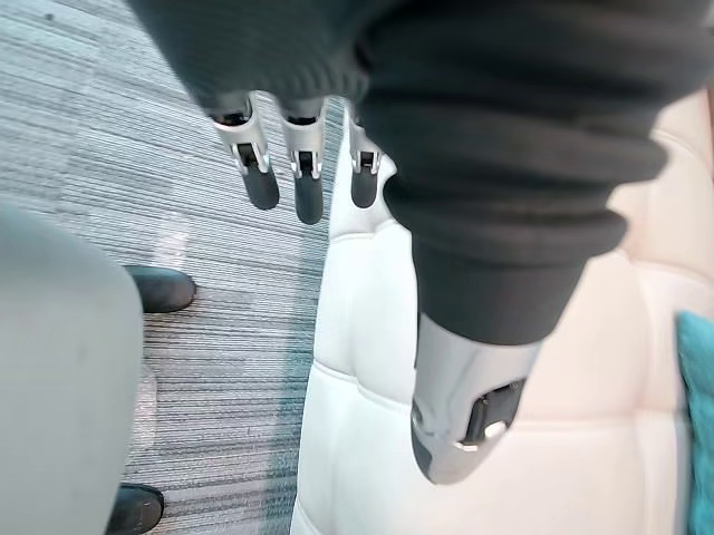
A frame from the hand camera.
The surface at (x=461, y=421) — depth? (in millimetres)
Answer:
74 millimetres
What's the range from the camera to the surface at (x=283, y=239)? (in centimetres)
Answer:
60.8 centimetres
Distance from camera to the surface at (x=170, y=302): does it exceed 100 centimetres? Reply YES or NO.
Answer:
NO
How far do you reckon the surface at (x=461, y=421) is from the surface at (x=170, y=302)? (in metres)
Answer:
0.533 metres
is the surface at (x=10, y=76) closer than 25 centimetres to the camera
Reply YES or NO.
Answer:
NO
